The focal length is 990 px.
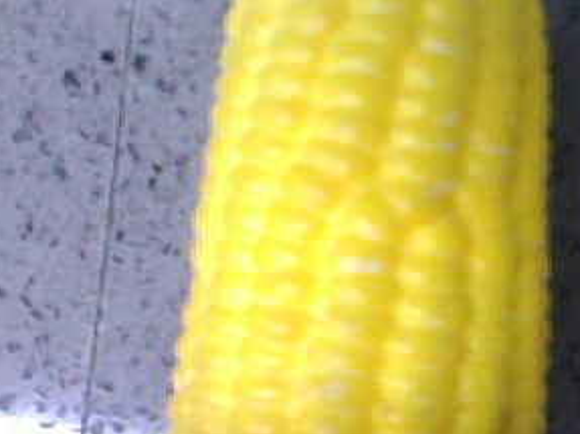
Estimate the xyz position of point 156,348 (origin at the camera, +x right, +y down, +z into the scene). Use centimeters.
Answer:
(-2.1, 2.0, 15.4)

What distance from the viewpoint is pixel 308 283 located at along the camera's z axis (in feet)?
0.353

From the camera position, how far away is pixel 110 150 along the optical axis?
0.514 feet

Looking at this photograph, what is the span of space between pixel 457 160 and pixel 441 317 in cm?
1.7

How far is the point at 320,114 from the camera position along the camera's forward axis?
4.37 inches

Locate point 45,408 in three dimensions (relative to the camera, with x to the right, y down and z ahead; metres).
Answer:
(-0.038, 0.030, 0.156)

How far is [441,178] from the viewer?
0.108m

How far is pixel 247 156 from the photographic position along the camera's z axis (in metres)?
0.116

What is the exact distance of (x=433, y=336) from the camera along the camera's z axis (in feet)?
0.346

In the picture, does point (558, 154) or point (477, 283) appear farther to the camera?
point (558, 154)

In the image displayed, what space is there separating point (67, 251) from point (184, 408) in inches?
1.96

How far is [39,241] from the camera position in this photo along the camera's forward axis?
15.7cm

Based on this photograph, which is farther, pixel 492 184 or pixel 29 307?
pixel 29 307

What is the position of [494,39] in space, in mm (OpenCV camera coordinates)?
(23, -20, 112)

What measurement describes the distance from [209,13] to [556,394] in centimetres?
7.8

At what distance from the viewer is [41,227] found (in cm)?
15.8

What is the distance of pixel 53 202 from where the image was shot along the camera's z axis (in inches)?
6.20

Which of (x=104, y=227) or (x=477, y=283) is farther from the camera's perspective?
(x=104, y=227)

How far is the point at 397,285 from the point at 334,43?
28 mm

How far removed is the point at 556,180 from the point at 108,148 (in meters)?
0.069
